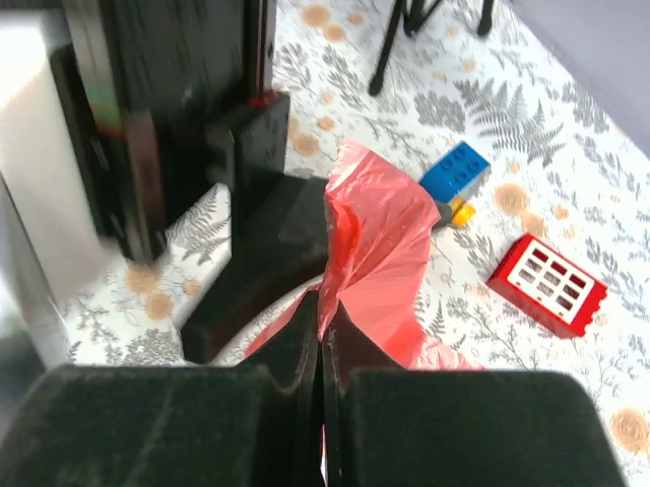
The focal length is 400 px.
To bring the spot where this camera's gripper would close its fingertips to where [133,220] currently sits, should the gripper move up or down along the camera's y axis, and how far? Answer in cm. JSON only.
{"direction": "up", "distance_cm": 2.6}

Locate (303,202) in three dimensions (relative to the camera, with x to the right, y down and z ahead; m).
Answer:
(-0.009, -0.019, 0.163)

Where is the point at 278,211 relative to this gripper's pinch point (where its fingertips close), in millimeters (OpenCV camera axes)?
(-17, -33, 8)

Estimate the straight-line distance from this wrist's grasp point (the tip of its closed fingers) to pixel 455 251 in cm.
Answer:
33.1

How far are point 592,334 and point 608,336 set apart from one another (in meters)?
0.017

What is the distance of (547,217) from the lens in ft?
1.504

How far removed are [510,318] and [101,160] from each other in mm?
426

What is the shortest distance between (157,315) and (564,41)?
61.0cm

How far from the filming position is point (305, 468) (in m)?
0.069

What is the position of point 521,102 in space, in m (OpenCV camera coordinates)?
(0.250, -0.185, 0.505)

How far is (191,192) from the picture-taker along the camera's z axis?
0.430 feet

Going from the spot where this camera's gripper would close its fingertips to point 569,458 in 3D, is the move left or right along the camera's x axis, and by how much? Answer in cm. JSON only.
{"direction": "right", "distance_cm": 2.0}

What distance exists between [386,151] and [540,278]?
222 mm

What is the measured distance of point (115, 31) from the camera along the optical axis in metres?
0.071

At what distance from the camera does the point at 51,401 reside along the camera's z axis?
3.3 cm

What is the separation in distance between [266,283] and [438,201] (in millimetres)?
238

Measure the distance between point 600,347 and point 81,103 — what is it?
0.495 metres

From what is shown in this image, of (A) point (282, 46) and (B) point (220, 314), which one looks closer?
(B) point (220, 314)

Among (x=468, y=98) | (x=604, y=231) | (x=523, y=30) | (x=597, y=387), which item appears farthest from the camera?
(x=523, y=30)

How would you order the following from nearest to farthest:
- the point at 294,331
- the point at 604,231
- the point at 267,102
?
1. the point at 294,331
2. the point at 267,102
3. the point at 604,231

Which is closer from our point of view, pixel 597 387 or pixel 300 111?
pixel 597 387

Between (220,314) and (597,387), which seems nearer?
(220,314)

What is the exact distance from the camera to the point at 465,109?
19.75 inches

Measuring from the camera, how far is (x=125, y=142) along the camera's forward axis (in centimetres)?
8.7

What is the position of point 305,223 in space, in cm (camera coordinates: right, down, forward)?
(-0.8, -0.9, 15.2)

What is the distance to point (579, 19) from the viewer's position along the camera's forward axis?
1.612 feet

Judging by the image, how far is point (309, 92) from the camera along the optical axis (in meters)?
0.507
